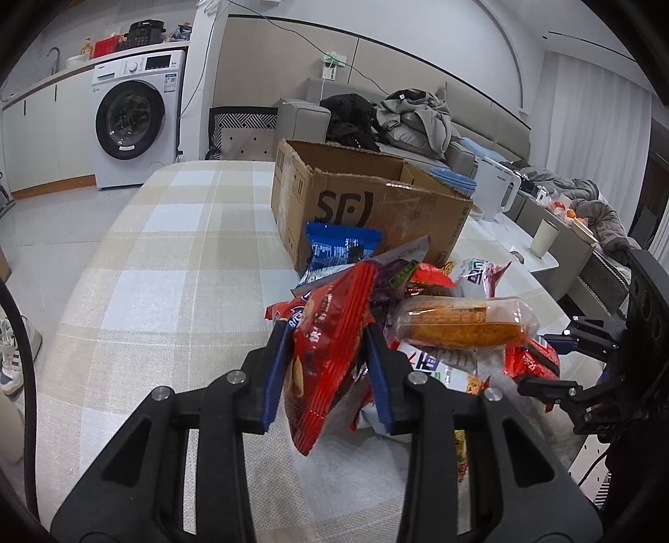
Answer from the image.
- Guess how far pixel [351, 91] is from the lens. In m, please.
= 2.04
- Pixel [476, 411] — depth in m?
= 0.06
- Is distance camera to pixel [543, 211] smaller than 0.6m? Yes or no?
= No
